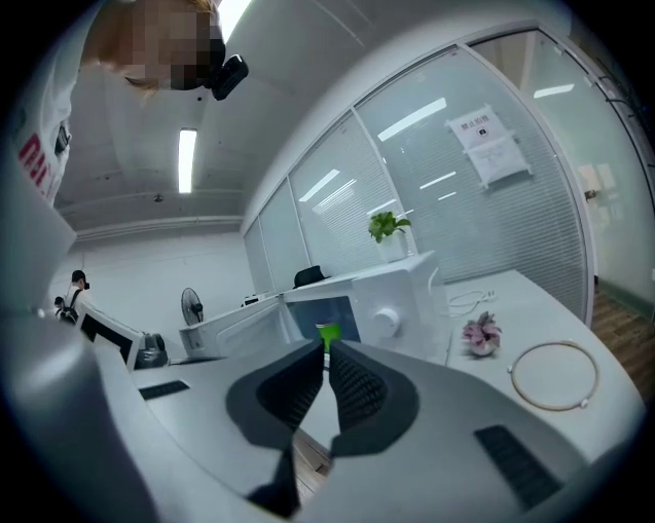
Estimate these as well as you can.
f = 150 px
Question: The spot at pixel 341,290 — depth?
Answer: 1.0 ft

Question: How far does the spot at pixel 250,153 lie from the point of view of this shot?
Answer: 8.1 ft

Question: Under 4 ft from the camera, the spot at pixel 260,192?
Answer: no

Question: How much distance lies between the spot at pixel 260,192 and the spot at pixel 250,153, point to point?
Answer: 3.3 ft

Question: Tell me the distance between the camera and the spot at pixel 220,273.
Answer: 9.6 ft

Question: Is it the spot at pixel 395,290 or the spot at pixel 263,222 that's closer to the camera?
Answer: the spot at pixel 395,290

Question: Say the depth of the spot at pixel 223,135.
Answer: 6.3 ft

